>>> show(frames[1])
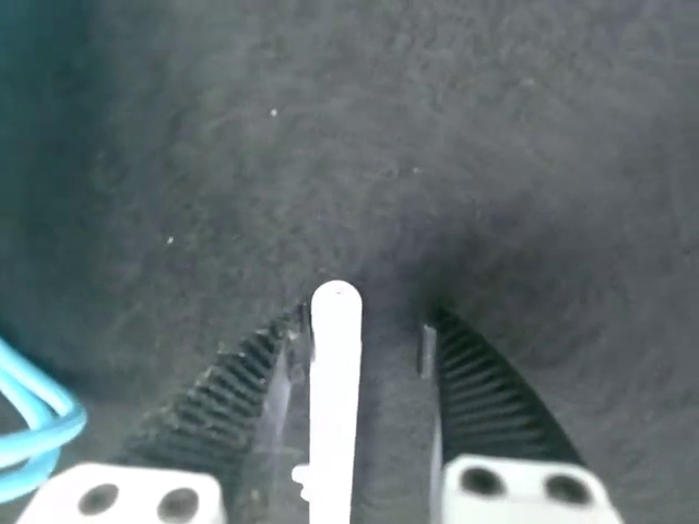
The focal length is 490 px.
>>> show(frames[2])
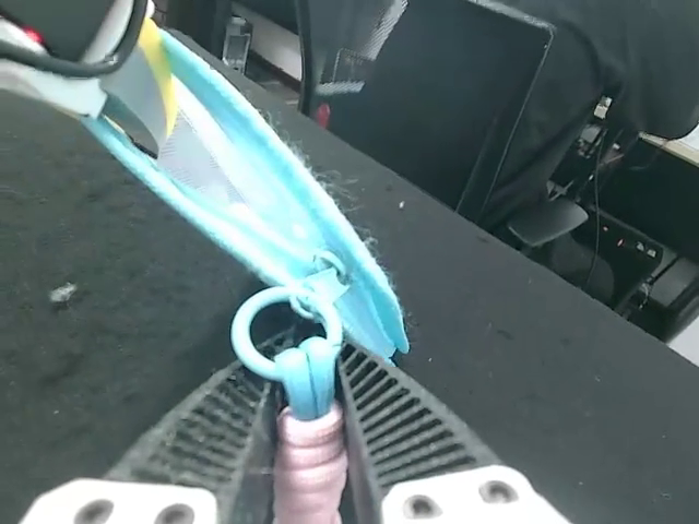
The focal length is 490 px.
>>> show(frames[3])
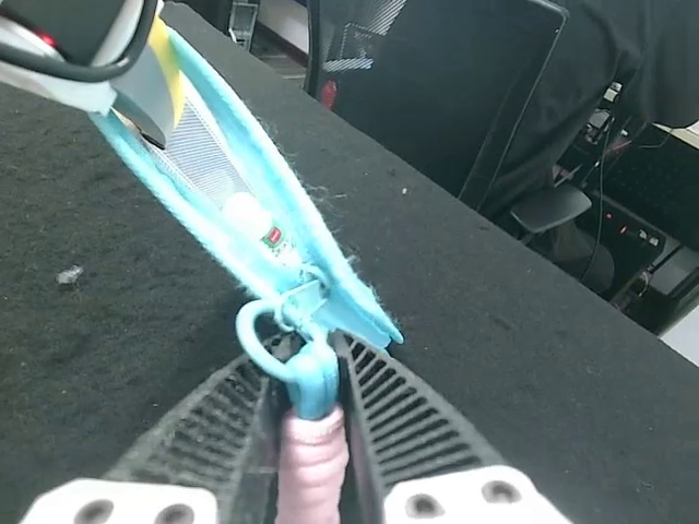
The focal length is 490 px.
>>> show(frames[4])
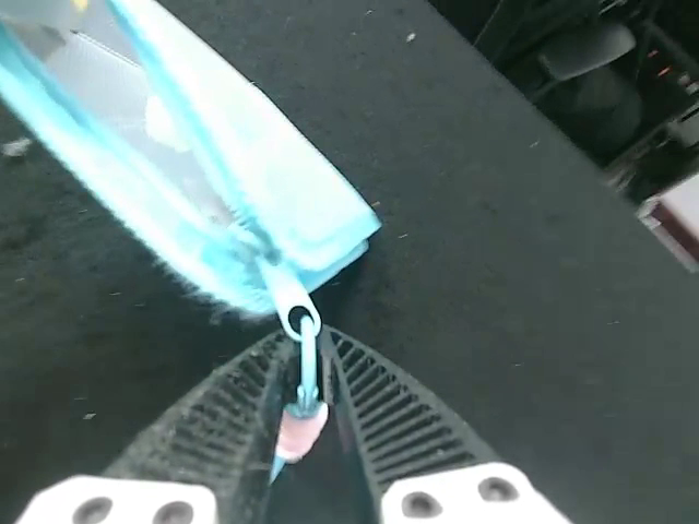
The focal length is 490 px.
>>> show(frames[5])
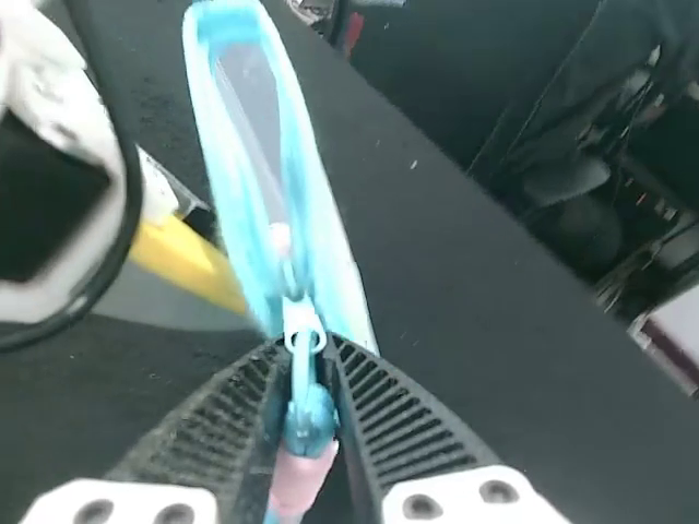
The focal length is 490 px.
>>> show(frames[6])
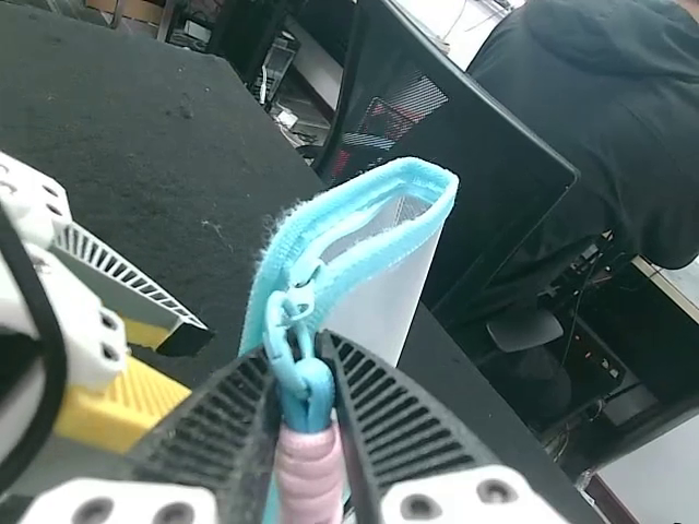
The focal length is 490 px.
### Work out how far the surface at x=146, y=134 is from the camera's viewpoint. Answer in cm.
About 45.3 centimeters.

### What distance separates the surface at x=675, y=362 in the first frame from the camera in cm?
About 12.8 centimeters.

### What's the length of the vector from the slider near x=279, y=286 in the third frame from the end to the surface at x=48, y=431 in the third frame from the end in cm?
About 13.7 centimeters.

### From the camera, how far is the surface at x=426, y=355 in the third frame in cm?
About 31.6 centimeters.

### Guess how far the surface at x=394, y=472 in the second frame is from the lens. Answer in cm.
About 8.6 centimeters.

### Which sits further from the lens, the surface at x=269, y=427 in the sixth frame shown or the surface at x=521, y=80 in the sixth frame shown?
The surface at x=521, y=80 in the sixth frame shown.

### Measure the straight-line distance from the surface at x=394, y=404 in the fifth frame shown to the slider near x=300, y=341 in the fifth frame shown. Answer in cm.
About 3.3 centimeters.

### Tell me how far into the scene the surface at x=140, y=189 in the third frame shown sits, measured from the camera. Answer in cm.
About 34.2 centimeters.

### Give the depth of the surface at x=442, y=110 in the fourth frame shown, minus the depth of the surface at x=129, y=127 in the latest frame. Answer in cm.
-6.5 centimeters.

